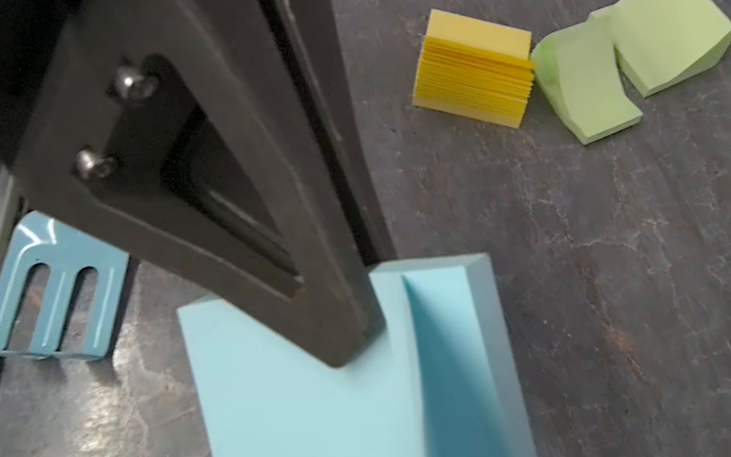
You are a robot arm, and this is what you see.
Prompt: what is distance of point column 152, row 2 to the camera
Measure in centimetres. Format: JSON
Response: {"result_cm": 9.4}

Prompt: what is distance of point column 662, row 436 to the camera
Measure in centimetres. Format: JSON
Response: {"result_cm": 31.4}

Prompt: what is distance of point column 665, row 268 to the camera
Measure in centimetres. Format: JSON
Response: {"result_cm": 35.9}

